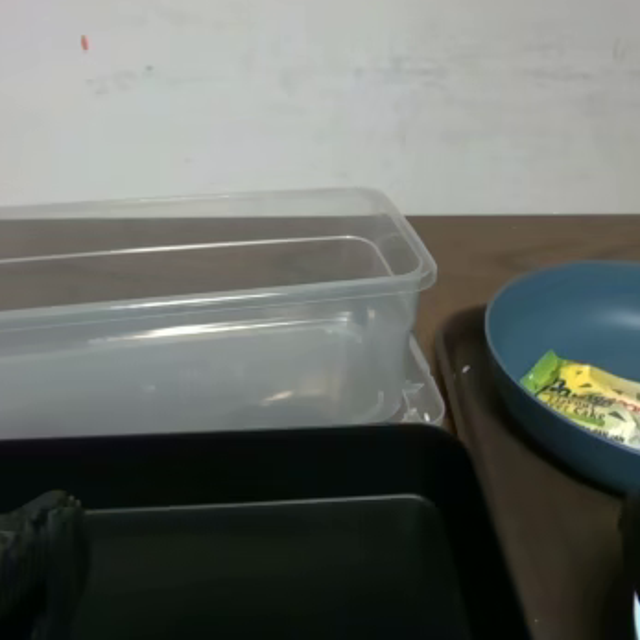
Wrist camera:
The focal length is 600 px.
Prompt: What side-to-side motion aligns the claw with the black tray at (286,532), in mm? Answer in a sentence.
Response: To line the gripper up with the black tray at (286,532), it needs to move 30 mm left.

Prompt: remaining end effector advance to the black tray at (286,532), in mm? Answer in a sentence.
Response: To be level with the black tray at (286,532), the gripper must still advance 139 mm.

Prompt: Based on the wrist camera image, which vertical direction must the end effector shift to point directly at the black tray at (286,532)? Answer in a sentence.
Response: Seen from the hand camera, aiming at the black tray at (286,532) calls for a shift down.

